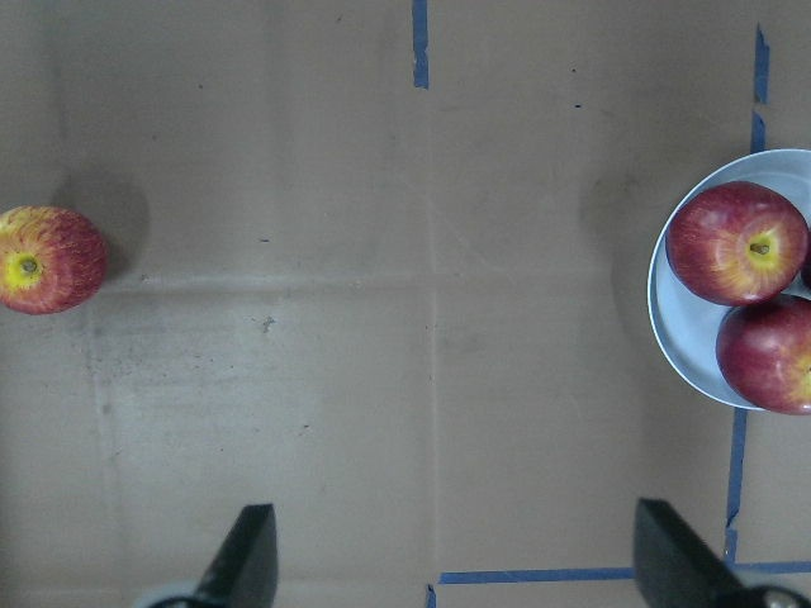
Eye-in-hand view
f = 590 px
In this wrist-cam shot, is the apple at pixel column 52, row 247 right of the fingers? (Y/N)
N
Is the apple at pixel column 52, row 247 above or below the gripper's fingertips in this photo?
above
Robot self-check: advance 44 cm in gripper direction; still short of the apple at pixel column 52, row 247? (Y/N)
N
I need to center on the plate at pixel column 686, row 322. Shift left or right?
right
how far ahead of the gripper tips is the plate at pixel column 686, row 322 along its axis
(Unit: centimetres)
26.1 cm
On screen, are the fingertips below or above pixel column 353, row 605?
above
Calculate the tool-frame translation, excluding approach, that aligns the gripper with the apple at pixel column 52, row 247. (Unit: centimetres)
23.2 cm left, 7.4 cm up
